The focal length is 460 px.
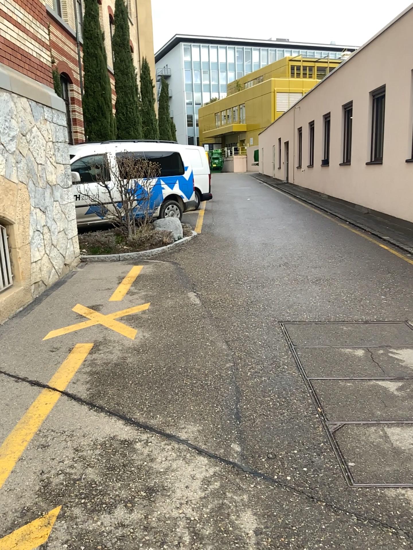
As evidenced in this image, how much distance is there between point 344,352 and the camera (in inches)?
144

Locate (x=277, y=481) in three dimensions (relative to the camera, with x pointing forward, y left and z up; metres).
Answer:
(2.22, -0.35, -1.03)

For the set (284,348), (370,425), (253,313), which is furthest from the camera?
(253,313)

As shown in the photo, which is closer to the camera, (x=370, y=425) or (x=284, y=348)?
(x=370, y=425)

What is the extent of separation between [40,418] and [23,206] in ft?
9.09

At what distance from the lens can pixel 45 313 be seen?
183 inches

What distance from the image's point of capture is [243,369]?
340cm

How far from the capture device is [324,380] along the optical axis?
321 centimetres

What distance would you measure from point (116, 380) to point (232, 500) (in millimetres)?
1390

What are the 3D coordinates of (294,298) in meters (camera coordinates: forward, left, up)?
(5.00, -0.97, -0.32)

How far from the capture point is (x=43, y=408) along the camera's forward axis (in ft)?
9.43

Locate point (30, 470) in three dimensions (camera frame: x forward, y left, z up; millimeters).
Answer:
(2273, 870, -1001)

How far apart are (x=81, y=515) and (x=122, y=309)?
2.82 m

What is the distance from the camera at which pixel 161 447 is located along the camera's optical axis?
8.13 ft

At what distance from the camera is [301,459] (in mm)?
2375

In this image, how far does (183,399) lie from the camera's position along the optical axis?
2.97m

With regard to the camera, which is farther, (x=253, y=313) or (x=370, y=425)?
(x=253, y=313)

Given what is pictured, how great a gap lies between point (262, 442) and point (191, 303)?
2.53 m

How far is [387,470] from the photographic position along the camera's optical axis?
2.28m

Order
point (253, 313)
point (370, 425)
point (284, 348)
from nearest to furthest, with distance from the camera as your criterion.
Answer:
point (370, 425) → point (284, 348) → point (253, 313)

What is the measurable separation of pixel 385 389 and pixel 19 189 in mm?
3937

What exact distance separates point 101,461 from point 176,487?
0.44m
